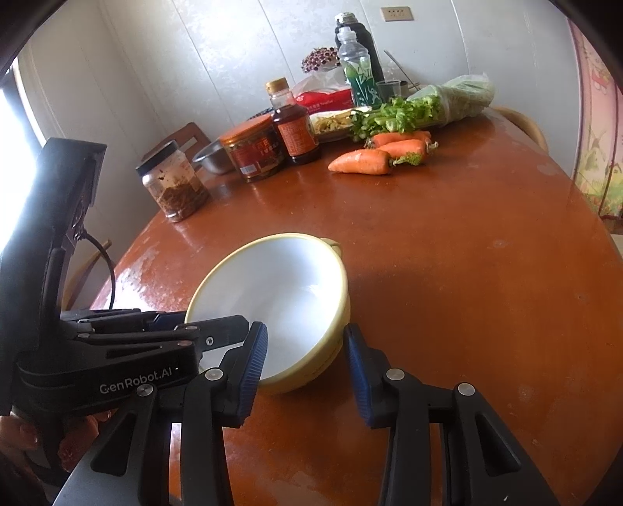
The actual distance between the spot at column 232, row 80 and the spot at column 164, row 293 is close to 1125 mm.
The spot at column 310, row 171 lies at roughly 350 mm from the camera.
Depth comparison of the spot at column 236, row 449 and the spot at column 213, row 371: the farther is the spot at column 236, row 449.
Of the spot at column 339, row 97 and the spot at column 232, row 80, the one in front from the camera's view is the spot at column 339, row 97.
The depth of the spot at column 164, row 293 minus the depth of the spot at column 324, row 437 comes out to 153 mm.
